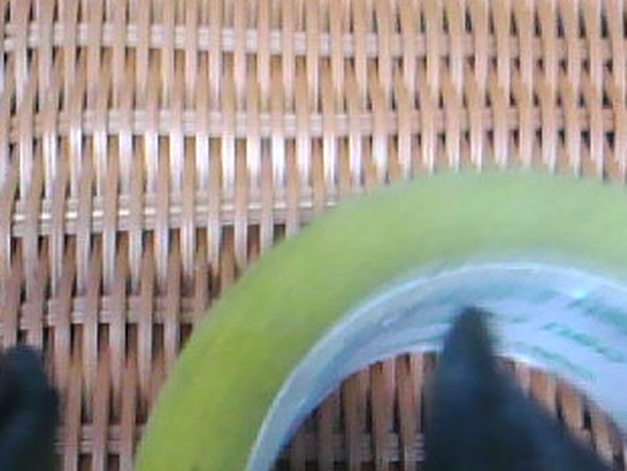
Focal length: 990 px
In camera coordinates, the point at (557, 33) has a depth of 22.9 cm.
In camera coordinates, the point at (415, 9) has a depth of 22.7 cm.
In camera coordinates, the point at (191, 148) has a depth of 20.9 cm.
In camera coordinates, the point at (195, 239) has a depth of 20.2 cm.
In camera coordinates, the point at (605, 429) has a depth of 19.6 cm.
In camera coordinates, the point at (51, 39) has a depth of 21.3 cm.
